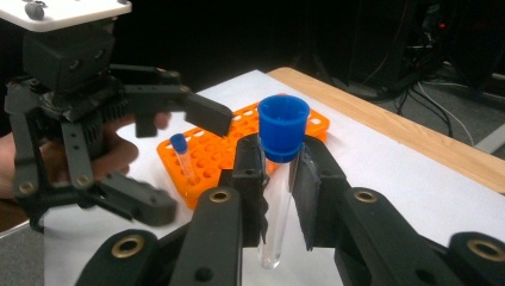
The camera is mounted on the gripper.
<question>How wide should I open the fingers to get around the blue cap @ 282,110?</question>
<answer>Best guess: 1.3 cm.</answer>
<question>What does the blue cap @ 282,110 measure lengthwise?</question>
<answer>I'd put the blue cap @ 282,110 at 2.0 cm.</answer>
<question>Give the depth of the orange rack @ 211,148 relative to the camera.</question>
<answer>I'd say 37.7 cm.</answer>
<question>Which would the camera see as farther away: the test tube @ 178,140 or the blue cap @ 282,110?</question>
<answer>It's the test tube.</answer>
